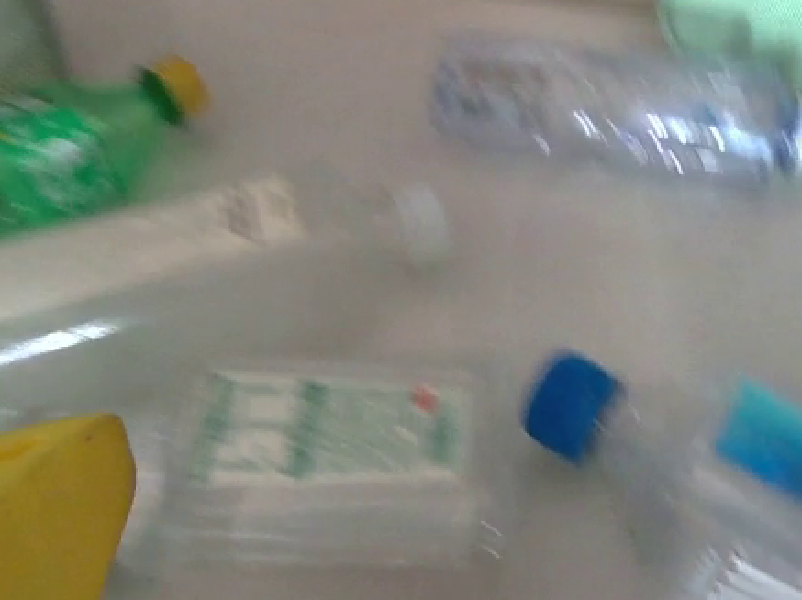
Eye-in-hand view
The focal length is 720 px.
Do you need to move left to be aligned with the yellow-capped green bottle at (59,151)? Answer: Yes
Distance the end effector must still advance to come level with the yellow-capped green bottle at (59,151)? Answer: 19.1 cm
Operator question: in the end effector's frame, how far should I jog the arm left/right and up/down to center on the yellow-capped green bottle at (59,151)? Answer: Left 16.8 cm; down 3.9 cm
